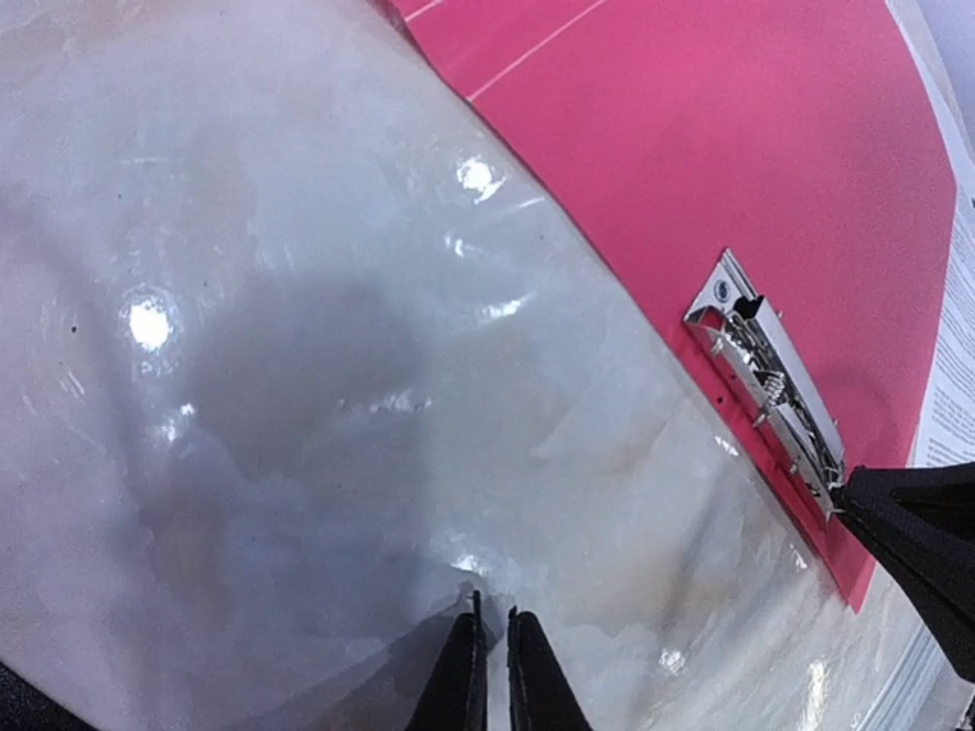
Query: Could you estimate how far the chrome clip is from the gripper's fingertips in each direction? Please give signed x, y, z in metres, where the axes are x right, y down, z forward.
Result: 0.059, -0.062, 0.030
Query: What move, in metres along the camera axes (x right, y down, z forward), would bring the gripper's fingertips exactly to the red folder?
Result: 0.085, -0.125, 0.049
